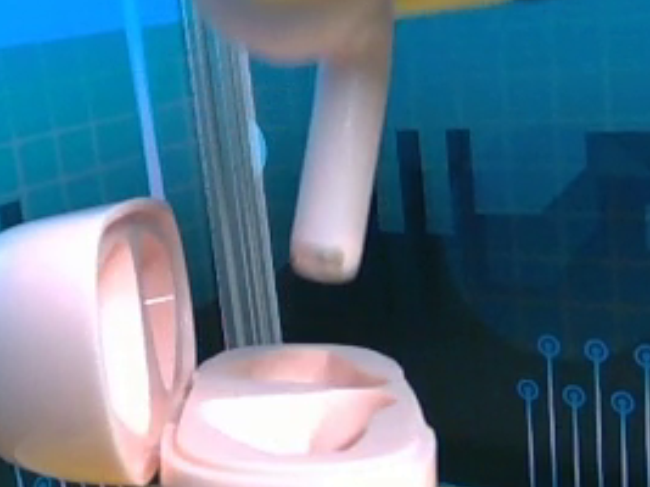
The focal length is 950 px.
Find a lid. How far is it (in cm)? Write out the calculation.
Position in the image: (71, 349)
Opposite edges: (51, 217), (89, 482)
Size in the image = √((89 − 51)² + (482 − 217)²) = 268 px
Real size ≈ 2.3 cm
Distance = focal length × real size ÷ size in the image = 950 × 2.3 ÷ 268 = 8.2 cm
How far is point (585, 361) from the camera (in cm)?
71.7
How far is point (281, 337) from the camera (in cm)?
87.2
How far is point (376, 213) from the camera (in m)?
0.787
